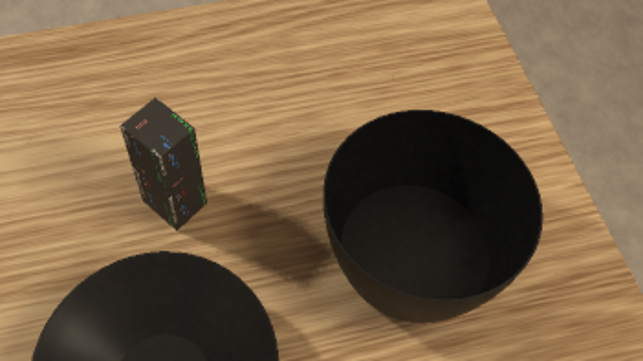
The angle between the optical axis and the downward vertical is 31 degrees.
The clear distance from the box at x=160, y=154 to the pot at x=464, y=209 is 10.0 cm.
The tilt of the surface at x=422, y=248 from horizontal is 0 degrees.
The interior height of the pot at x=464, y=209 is 8.7 cm.
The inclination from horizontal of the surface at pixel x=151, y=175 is 90 degrees.
